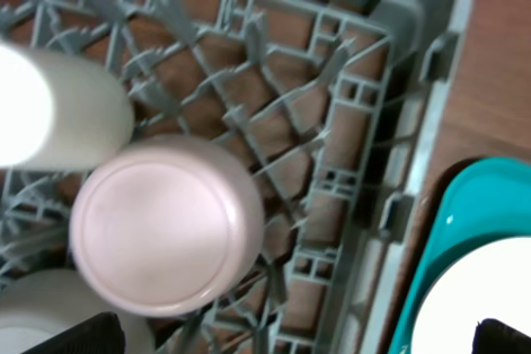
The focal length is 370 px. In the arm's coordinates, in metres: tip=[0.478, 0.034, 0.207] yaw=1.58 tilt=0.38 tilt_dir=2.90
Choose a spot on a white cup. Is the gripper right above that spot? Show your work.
White cup: pixel (36, 113)
Going straight down, the gripper lands at: (273, 225)
Gap right in the picture ≈ -0.111 m
Gap up in the picture ≈ 0.067 m
Picture right, in the arm's axes = (cos(yaw), sin(yaw)) = (cos(1.58), sin(1.58)) = (-0.009, 1.000)
Picture up, in the arm's axes = (-sin(yaw), cos(yaw)) = (-1.000, -0.009)
Move = gap right × picture right + gap up × picture up = -0.111 × (-0.009, 1.000) + 0.067 × (-1.000, -0.009) = (-0.066, -0.112) m
Target = tip + move = (0.478, 0.034) + (-0.066, -0.112) = (0.412, -0.078) m
Length of the move = √((-0.066)² + (-0.112)²) = 0.130 m
Lined up (within 0.02 m)? 0.130 ≥ 0.02, so no
